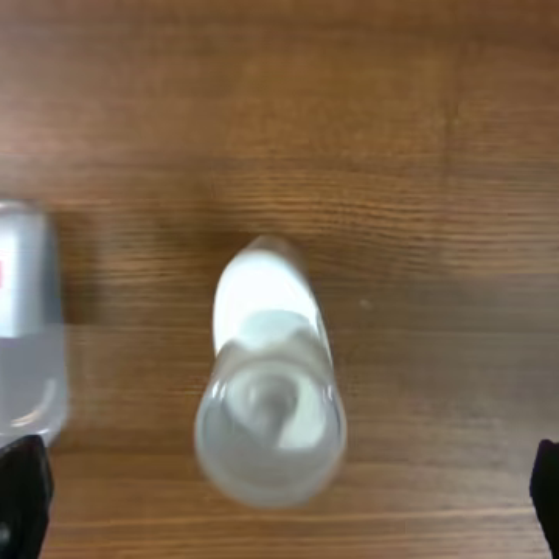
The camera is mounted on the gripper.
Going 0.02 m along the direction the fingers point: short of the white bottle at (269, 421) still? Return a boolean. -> False
